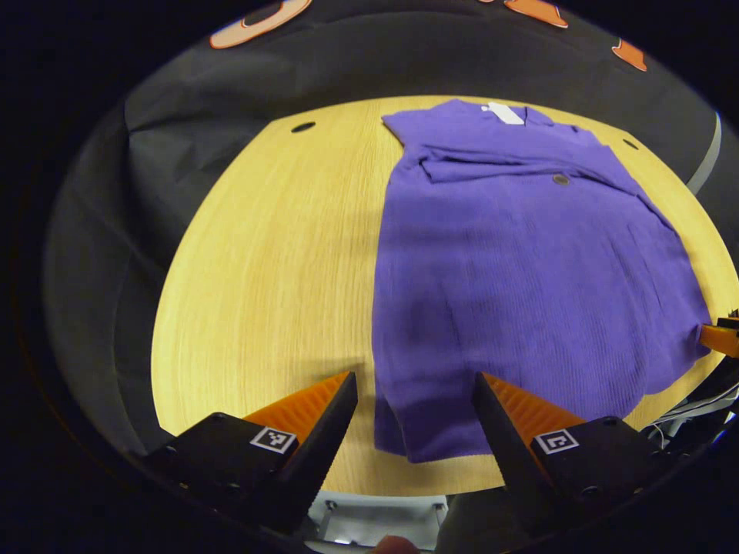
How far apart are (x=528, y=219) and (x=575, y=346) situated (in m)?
0.147

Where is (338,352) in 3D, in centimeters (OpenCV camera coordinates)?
(-2.7, 6.8, 18.8)

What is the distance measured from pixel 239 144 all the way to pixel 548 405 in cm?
85.4

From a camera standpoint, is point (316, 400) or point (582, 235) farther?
point (582, 235)

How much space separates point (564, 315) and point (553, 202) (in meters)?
0.152

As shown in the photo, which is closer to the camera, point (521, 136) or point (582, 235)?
point (582, 235)

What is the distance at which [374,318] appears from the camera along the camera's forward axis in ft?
0.631

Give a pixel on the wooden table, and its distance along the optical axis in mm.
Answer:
[265,262], 253 mm

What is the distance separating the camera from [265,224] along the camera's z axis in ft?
0.936

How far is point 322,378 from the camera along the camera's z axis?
0.181 m

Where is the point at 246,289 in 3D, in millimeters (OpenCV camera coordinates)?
(-133, 14, 241)

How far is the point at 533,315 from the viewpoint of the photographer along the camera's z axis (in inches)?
6.19

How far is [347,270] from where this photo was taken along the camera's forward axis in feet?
0.737

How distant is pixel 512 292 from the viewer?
6.75 inches

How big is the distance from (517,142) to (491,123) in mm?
96

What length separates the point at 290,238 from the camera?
10.31 inches

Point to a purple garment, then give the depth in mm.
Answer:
[527, 262], 180 mm

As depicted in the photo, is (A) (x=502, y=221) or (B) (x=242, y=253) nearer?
(A) (x=502, y=221)

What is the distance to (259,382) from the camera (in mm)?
189
